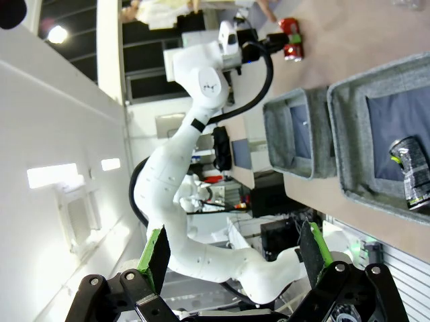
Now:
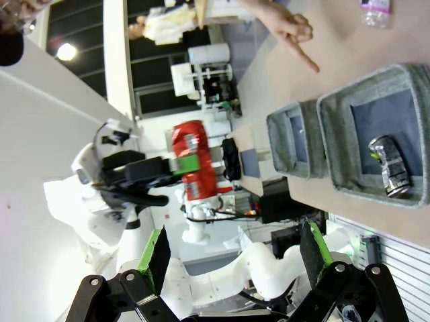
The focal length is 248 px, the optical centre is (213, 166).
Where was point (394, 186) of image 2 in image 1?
[419, 199]
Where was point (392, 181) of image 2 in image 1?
[417, 192]
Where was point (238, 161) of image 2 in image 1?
[229, 150]
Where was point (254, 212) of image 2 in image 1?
[245, 205]
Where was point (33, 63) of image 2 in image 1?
[21, 45]
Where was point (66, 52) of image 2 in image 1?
[57, 35]
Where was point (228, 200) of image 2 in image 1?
[217, 191]
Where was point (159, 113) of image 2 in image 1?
[150, 98]
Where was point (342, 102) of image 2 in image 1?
[356, 92]
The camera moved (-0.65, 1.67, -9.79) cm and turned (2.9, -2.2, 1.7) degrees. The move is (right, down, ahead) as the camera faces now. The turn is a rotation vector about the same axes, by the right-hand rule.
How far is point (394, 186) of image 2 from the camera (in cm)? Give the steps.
In image 1: (419, 199)
Lens distortion: too large to triangulate
Depth by eye ~ 34.8 cm
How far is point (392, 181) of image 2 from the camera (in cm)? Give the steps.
In image 1: (417, 192)
Lens distortion: too large to triangulate
Depth by eye ~ 35.3 cm
